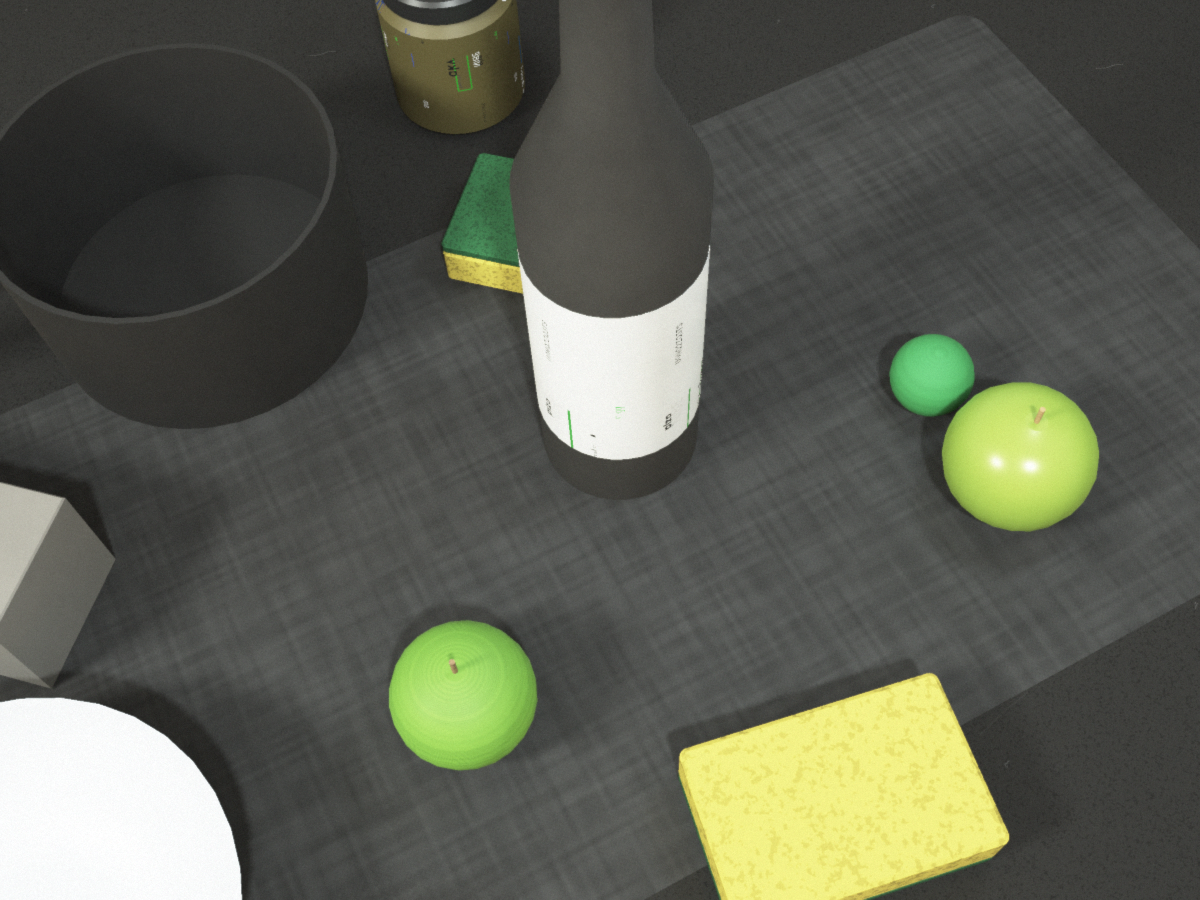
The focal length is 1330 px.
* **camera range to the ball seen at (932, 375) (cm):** 62.4
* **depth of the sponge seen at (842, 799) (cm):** 53.3
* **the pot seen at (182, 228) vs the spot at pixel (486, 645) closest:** spot at pixel (486, 645)
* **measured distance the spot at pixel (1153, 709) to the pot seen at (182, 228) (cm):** 54.1
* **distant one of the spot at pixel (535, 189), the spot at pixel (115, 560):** spot at pixel (115, 560)
